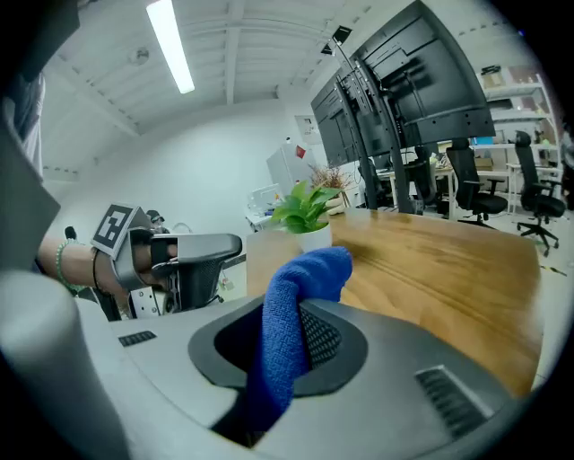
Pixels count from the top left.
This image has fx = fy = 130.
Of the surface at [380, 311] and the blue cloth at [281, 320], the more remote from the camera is the surface at [380, 311].
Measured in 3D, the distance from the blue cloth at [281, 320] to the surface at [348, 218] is 22.9 in.
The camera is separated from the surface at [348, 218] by 22.6 in.
